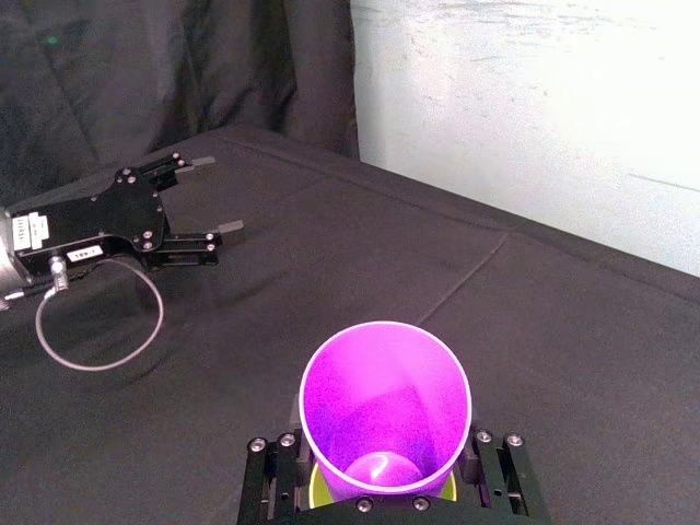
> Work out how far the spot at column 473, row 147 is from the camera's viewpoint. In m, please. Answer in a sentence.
The range from the camera to the spot at column 473, row 147 is 0.799 meters.
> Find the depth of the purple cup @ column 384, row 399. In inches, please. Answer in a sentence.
The camera is separated from the purple cup @ column 384, row 399 by 7.3 inches.
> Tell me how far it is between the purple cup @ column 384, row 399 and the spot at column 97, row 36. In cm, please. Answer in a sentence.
Going straight from the purple cup @ column 384, row 399 to the spot at column 97, row 36 covers 70.8 centimeters.
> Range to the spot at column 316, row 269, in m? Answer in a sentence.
From the lens, the spot at column 316, row 269 is about 0.442 meters away.
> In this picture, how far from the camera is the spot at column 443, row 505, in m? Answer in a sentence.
Seen from the camera, the spot at column 443, row 505 lies at a depth of 0.122 meters.
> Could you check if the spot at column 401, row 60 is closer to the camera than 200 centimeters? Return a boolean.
True
